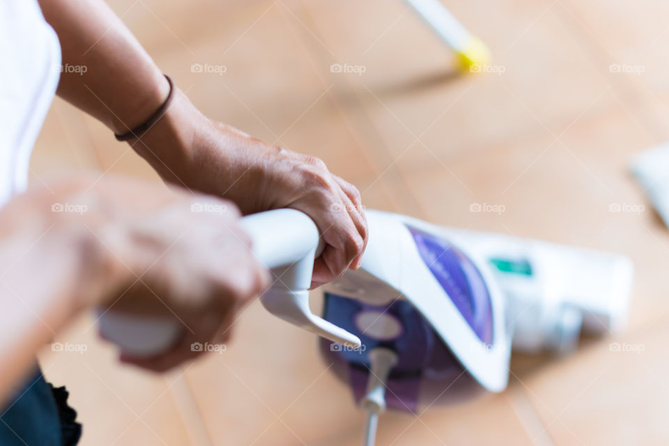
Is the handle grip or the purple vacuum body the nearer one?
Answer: Pretty sure it's the handle grip.
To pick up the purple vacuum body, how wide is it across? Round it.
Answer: 19 cm or so.
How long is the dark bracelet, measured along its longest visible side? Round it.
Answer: Maybe 7 cm.
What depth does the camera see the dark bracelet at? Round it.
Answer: Maybe 87 cm.
